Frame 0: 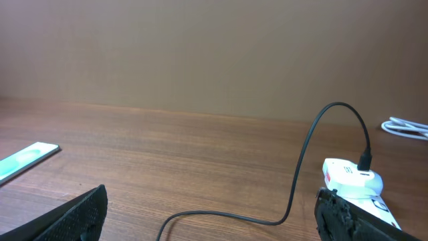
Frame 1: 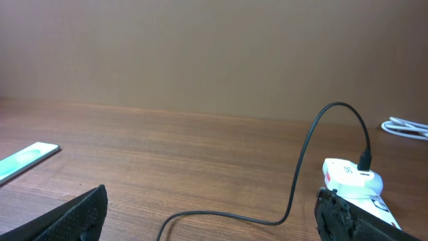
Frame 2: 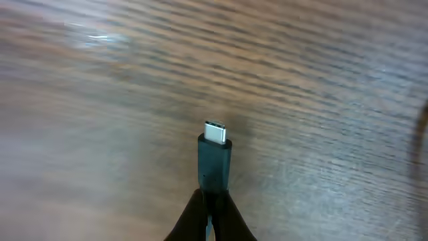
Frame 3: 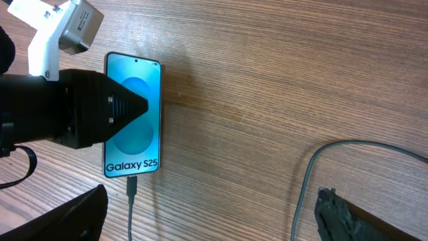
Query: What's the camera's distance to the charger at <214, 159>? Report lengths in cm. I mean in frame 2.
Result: Approximately 8.1 cm.
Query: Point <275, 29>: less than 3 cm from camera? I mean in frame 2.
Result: Nope
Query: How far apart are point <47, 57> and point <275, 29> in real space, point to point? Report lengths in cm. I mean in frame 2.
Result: Roughly 8.4 cm in a straight line.
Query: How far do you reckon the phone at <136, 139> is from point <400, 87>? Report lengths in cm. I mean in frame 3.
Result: That's roughly 30.3 cm.
